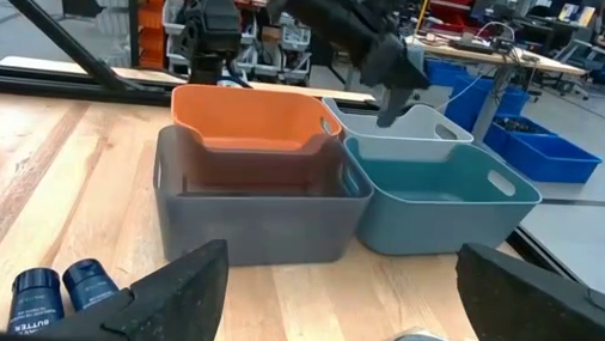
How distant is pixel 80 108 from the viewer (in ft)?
1.925

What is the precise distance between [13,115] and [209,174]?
12.40 inches

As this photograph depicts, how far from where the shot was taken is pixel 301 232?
0.348m

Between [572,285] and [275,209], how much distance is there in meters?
0.261

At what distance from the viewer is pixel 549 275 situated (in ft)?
0.260

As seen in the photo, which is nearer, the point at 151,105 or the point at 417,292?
the point at 417,292

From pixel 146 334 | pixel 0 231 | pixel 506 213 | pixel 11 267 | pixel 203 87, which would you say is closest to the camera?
pixel 146 334

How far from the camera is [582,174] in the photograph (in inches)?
108.98

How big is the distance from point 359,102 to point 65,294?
2.059ft

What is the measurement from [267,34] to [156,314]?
2344mm

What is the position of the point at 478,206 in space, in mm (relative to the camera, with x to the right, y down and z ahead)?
(174, 36, 380)

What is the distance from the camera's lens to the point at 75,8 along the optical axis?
3690mm

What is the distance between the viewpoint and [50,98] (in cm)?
59.7

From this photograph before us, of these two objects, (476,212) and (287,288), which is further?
(476,212)

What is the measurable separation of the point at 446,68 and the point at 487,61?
4.720 ft

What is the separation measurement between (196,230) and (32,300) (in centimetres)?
12.1

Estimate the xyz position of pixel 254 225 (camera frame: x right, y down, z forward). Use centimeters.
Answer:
(-4.1, 4.7, 32.8)

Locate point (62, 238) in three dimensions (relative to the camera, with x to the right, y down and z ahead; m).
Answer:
(-0.219, 0.062, 0.347)

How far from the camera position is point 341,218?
34.9 centimetres

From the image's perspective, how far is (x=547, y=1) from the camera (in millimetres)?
4460

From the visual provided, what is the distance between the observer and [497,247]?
43.2 cm

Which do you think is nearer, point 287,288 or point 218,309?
point 218,309

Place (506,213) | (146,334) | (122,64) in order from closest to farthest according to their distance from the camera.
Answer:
(146,334) < (506,213) < (122,64)
